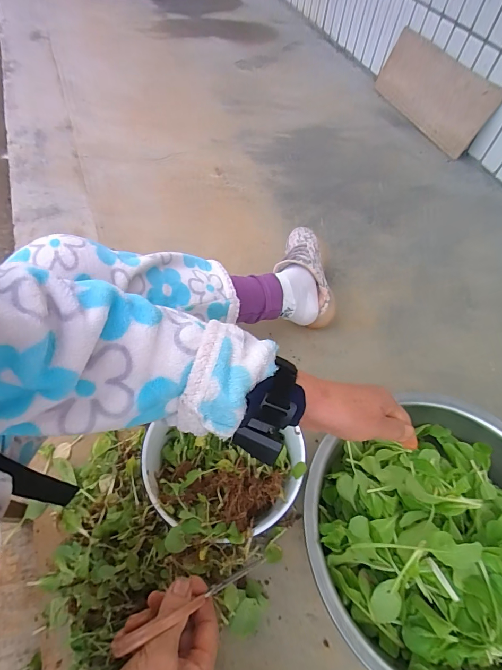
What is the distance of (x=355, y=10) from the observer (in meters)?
1.666

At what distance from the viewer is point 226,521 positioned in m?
0.453

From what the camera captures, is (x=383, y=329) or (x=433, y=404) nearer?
(x=433, y=404)

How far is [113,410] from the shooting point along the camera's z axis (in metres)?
0.269

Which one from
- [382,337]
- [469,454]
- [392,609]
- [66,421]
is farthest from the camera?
[382,337]

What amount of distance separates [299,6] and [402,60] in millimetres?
997

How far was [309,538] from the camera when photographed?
0.454 metres

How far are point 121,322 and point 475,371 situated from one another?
73.3 centimetres

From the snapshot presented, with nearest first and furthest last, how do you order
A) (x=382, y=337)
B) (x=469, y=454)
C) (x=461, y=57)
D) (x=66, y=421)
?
(x=66, y=421), (x=469, y=454), (x=382, y=337), (x=461, y=57)

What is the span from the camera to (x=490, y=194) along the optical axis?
3.764 feet

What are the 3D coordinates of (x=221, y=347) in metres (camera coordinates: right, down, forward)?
(-0.025, 0.010, 0.295)

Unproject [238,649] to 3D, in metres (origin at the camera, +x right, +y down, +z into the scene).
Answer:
(-0.017, 0.432, 0.486)

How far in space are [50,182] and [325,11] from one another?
1.633 m

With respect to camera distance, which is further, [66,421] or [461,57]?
[461,57]

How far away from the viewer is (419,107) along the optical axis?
1.368m

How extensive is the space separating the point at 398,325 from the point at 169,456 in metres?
0.563

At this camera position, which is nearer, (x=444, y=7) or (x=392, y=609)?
(x=392, y=609)

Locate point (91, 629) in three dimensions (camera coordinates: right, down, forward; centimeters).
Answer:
(-26.4, 48.9, 58.7)

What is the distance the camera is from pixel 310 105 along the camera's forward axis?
141.9 cm

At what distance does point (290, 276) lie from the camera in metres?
0.700

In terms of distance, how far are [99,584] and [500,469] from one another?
26.57 inches

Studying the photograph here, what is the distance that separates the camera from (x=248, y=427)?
1.101 ft

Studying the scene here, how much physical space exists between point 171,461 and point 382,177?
1.039 metres
